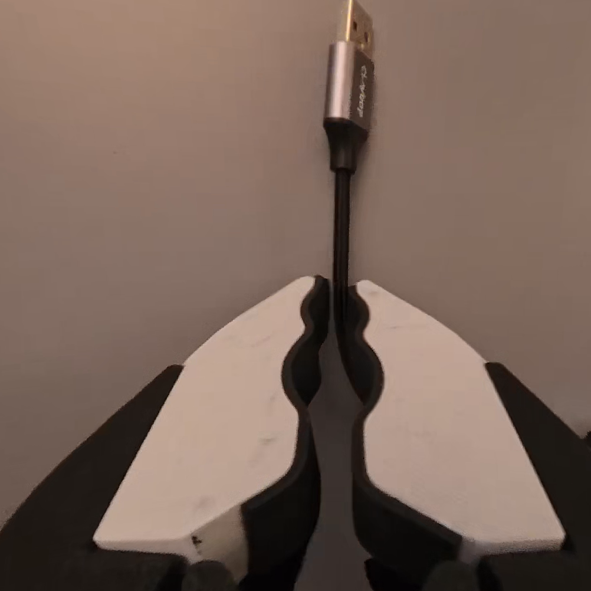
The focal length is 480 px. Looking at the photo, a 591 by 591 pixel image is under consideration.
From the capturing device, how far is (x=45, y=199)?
0.471 feet

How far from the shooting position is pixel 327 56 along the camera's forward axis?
137 millimetres

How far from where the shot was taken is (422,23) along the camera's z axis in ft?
0.462

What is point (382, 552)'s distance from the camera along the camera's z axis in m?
0.071

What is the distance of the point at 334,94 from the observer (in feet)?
0.407

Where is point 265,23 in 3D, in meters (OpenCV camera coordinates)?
(-0.007, -0.076, 0.140)

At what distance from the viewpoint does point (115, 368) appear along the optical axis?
15.1cm

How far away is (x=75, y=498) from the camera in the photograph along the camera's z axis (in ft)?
0.236

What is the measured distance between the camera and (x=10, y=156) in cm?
14.2

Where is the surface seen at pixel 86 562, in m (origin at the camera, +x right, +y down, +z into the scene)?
(-0.026, 0.035, 0.063)

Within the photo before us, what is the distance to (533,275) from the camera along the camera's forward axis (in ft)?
0.499

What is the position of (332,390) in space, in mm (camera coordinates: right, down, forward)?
(14, 32, 154)
